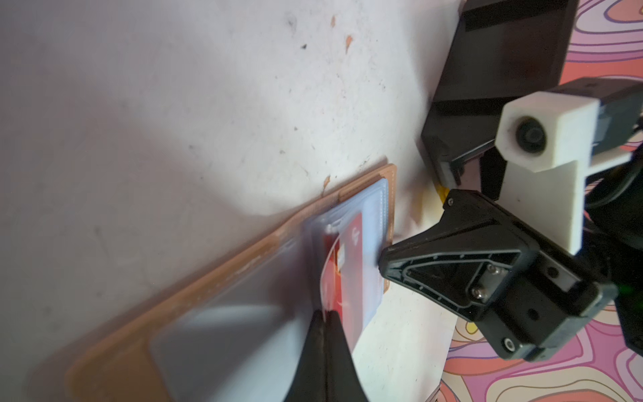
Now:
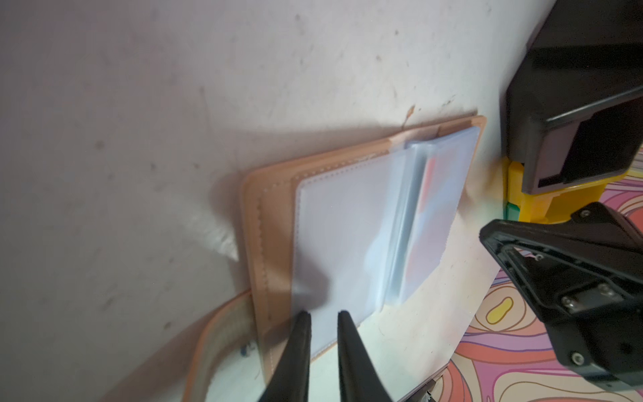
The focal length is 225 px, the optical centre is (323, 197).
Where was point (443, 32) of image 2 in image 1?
[342, 115]
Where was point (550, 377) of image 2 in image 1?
[532, 376]
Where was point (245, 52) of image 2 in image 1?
[140, 186]
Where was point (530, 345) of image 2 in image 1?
hidden
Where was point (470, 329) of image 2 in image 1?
[454, 343]
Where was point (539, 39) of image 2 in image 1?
[437, 94]
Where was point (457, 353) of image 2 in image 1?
[446, 371]
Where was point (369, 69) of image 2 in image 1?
[274, 162]
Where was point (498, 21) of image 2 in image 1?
[394, 92]
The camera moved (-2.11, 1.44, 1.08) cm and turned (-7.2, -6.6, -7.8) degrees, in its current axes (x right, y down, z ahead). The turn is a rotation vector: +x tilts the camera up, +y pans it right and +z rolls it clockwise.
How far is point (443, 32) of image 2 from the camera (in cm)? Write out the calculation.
In image 1: (342, 115)
Lens distortion: small, but non-square pixels can throw off triangulation
Depth by eye ≈ 9.0 cm
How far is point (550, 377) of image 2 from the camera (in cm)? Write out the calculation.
In image 1: (532, 376)
Lens distortion: small, but non-square pixels can throw off triangulation
Depth by eye ≈ 57.5 cm
